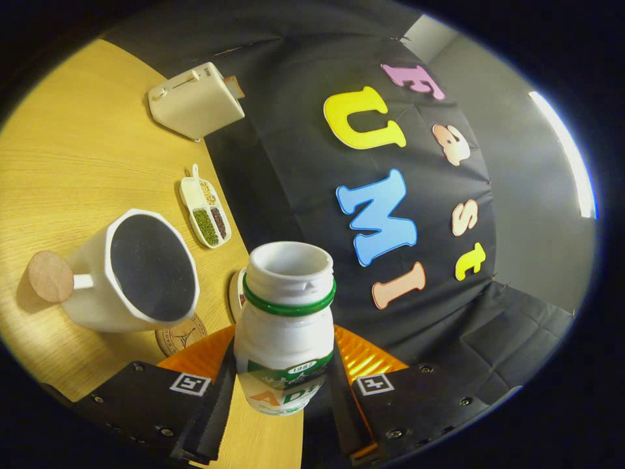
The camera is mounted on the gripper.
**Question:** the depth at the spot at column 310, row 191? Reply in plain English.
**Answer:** The depth is 78.0 cm.

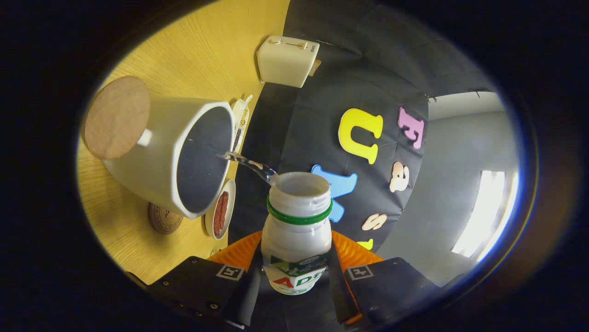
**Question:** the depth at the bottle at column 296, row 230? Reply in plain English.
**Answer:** The depth is 8.8 cm.

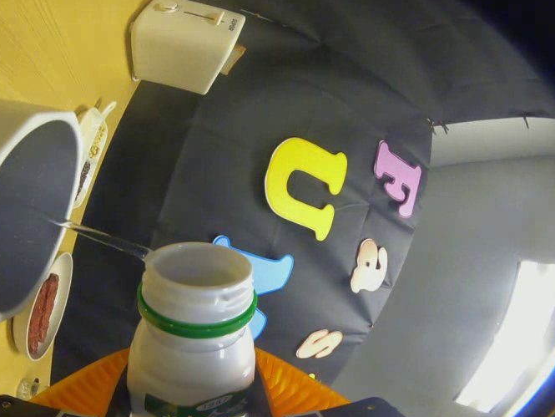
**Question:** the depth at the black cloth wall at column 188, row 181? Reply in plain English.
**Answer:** The depth is 75.6 cm.

